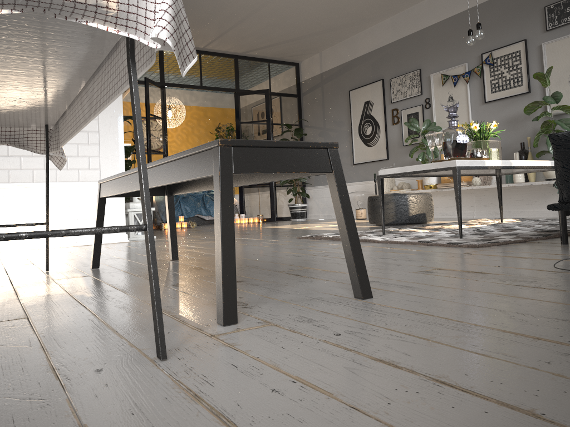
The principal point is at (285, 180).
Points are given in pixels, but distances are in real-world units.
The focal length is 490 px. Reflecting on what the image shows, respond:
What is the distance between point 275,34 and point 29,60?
6.71 m

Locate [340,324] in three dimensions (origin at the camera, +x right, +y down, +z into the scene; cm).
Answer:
(13, 33, 112)

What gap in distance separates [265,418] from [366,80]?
754 cm

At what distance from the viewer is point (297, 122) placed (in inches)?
368

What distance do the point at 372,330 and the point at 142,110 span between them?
24.1 feet

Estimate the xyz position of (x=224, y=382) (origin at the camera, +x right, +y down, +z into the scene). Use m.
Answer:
(-0.10, 0.32, 0.79)

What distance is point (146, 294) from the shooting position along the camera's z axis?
1.68 metres

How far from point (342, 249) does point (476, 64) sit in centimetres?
422

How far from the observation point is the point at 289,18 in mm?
7186

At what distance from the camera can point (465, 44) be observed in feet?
20.4

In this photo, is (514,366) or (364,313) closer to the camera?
(514,366)

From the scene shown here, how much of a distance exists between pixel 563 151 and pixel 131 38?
7.35 ft

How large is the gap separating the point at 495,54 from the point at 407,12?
1.70 metres

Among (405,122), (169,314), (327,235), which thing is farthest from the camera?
(405,122)

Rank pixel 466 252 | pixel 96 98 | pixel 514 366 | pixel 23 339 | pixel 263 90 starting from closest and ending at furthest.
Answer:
pixel 514 366 → pixel 23 339 → pixel 96 98 → pixel 466 252 → pixel 263 90

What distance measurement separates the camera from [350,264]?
55.5 inches

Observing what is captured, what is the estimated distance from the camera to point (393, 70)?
24.0 feet

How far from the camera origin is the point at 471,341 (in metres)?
0.94

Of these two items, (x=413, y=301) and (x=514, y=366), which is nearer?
(x=514, y=366)

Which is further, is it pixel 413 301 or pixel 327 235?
pixel 327 235

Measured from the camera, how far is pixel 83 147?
4.65 m

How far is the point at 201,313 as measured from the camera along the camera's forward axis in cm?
132

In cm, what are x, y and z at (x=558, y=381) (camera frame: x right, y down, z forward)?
(40, 30, 72)
